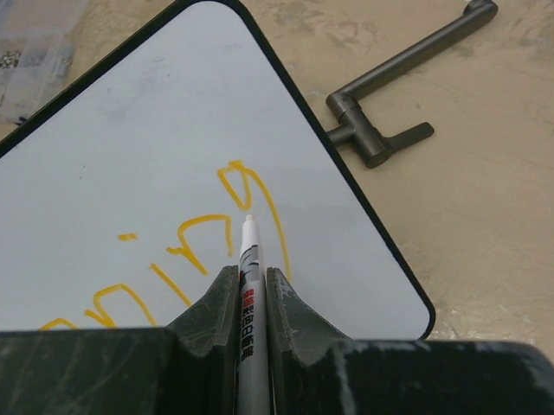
The depth of the point at (448, 293) is 33.2 centimetres.
In this photo, of the point at (361, 301) and the point at (128, 224), the one closer to the camera is the point at (128, 224).
The estimated depth of the point at (101, 22) from the camera is 54.6 centimetres.
Checking the point at (286, 175) against the point at (390, 89), the one with less depth is the point at (286, 175).
Along the camera's viewing axis, the point at (17, 29) is 58.4 centimetres out.
The point at (286, 175) lies at a distance from the point at (390, 89) of about 23.8 centimetres.
The straight-line distance between the point at (17, 29) and the point at (101, 22) is 16.2 centimetres.
